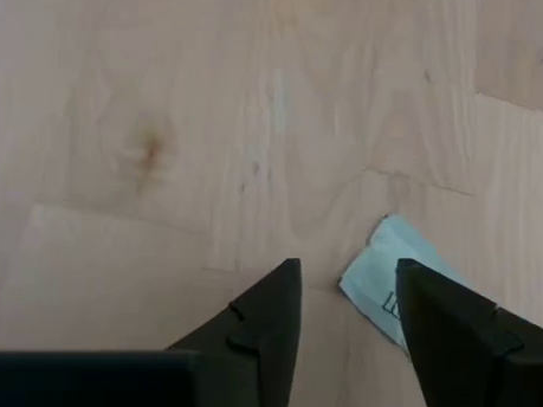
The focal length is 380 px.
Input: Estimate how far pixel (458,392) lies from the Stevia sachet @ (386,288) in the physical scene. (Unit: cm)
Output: My estimate is 5.5 cm.
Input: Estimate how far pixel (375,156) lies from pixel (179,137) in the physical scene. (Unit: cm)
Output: My estimate is 6.7 cm.
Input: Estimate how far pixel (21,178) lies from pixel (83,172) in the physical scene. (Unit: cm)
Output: My estimate is 1.5 cm.
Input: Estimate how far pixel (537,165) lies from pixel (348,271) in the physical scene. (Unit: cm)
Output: My estimate is 9.9 cm.
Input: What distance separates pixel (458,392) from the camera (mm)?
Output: Looks like 67 mm.
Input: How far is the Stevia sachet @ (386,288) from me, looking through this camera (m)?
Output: I'd estimate 0.122 m.
